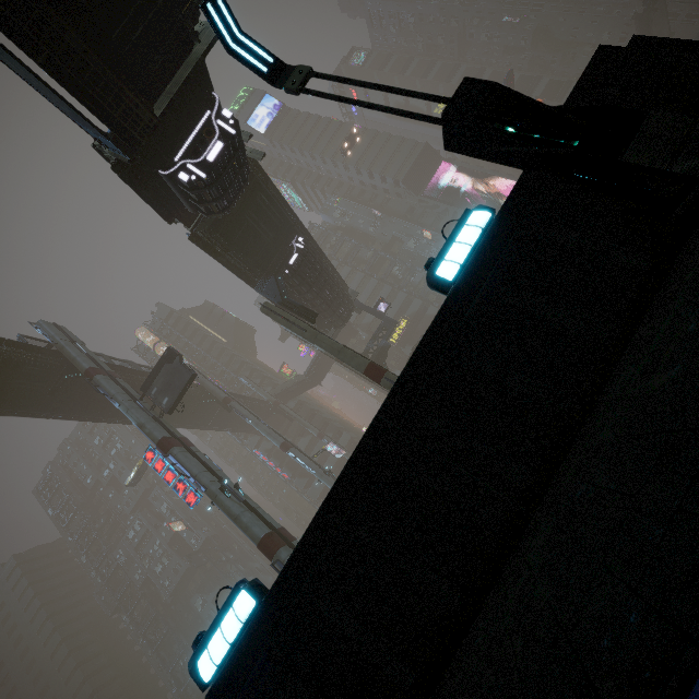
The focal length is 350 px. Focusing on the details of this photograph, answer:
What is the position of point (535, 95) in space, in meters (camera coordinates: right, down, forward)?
(37.63, -51.31, 70.62)

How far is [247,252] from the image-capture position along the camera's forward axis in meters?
21.4

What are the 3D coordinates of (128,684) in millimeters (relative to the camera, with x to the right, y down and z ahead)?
(-43269, 65490, 68375)

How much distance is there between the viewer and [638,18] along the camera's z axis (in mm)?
47875

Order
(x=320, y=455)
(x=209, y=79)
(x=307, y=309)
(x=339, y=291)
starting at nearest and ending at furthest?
(x=209, y=79)
(x=307, y=309)
(x=339, y=291)
(x=320, y=455)

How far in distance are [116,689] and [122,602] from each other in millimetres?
17709

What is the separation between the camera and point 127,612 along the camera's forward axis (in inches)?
2474

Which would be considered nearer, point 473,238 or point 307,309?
point 473,238

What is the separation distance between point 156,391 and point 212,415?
22.3 metres

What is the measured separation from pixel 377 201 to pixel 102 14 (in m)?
67.5

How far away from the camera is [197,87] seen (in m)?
12.9

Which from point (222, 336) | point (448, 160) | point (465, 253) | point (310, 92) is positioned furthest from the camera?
point (222, 336)

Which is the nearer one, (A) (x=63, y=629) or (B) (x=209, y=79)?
(B) (x=209, y=79)

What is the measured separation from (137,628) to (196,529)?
19.4 meters

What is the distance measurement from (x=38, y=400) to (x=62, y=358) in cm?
354

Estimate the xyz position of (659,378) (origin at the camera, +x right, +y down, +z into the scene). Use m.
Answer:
(2.25, 0.21, 2.54)

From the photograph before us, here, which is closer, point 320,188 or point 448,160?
point 448,160

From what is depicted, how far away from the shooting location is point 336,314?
32.0 meters

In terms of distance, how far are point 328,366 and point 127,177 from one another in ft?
158

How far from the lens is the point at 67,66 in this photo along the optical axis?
8930 mm

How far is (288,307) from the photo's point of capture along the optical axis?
21.8 metres

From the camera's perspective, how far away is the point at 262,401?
2175 inches

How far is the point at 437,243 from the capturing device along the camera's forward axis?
64000mm
